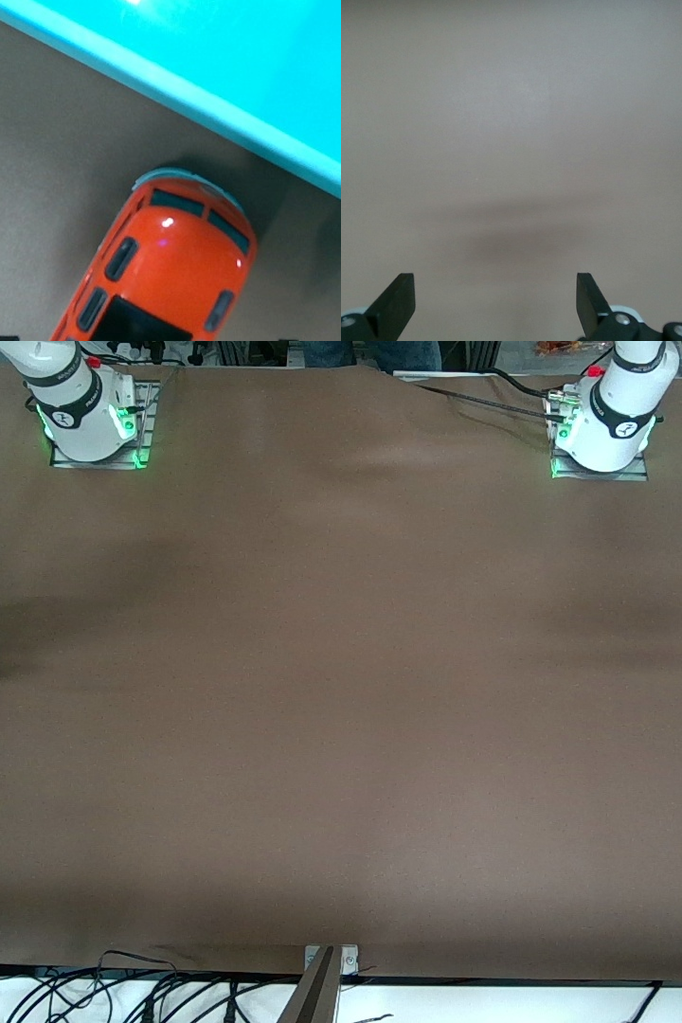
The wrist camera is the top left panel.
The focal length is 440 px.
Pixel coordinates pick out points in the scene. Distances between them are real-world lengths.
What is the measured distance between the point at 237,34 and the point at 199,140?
4.7cm

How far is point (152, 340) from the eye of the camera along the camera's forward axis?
131 millimetres

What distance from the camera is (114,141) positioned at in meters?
0.184

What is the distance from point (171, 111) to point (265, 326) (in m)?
0.103

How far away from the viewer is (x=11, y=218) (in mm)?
184

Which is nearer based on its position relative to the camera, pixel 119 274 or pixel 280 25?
pixel 119 274

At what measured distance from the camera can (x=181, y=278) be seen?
133mm

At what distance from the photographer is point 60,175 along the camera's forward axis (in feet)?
0.603

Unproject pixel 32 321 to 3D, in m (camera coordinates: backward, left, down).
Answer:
(-0.185, 0.059, 0.065)

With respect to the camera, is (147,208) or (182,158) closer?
(147,208)

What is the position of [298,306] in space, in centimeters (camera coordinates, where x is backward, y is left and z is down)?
(-18.9, -5.7, 6.0)

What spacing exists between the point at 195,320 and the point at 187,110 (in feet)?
0.217

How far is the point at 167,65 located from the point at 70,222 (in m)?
0.078

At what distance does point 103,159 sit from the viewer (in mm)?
184

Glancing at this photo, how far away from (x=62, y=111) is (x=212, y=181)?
0.227 feet

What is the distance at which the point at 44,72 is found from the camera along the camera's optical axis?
0.596ft

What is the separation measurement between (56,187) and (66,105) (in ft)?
0.111

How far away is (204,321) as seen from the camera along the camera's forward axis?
0.134 m

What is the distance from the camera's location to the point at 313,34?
18.6 cm

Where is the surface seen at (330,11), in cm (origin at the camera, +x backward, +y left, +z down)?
(-18.6, -6.8, -6.7)

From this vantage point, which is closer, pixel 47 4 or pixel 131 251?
pixel 131 251
